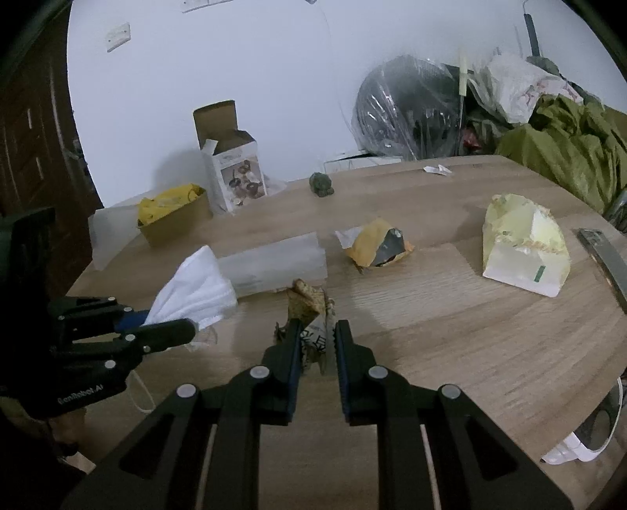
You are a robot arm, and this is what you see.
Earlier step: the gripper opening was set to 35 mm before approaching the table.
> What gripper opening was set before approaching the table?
35 mm
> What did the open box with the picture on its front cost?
Can't tell from the photo.
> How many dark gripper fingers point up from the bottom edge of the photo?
There are two dark gripper fingers pointing up from the bottom edge.
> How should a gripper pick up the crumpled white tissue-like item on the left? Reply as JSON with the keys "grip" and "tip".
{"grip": "light pinch", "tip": "Close gently on a fold and lift slowly so it doesn't tear."}
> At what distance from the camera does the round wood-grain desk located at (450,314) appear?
0.179 meters
